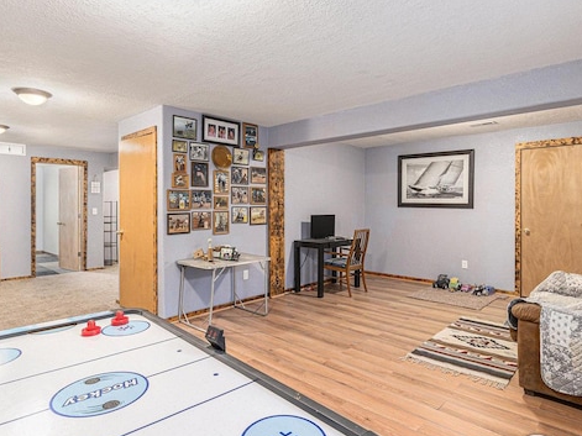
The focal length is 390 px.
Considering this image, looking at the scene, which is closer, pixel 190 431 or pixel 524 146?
pixel 190 431

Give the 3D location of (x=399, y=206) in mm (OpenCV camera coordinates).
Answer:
(1867, -182, 6810)

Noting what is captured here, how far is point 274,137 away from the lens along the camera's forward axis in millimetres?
5121

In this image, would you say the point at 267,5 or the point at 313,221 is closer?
the point at 267,5

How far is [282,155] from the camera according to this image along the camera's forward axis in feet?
17.6

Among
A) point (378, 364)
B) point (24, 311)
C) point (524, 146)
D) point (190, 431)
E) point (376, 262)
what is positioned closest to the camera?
point (190, 431)

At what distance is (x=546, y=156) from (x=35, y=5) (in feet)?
18.8

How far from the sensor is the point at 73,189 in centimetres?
735

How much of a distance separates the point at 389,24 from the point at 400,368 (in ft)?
7.96

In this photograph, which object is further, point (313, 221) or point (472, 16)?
point (313, 221)

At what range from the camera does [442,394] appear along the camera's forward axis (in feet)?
8.65

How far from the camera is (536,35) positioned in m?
2.53

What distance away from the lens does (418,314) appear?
15.0 ft

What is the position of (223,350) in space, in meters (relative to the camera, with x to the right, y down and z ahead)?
(-0.27, 0.51, 1.47)

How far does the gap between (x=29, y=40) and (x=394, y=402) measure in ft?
10.9

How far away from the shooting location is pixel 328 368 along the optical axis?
2997 millimetres

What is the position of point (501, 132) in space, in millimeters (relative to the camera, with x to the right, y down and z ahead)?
(2965, -1198, 5695)

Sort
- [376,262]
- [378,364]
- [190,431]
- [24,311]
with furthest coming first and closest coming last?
[376,262] → [24,311] → [378,364] → [190,431]

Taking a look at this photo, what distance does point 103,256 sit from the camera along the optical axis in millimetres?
7606

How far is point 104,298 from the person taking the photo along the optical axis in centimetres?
519

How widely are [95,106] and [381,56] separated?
298 centimetres

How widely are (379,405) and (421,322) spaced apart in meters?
1.95

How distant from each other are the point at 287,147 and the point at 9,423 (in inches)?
177
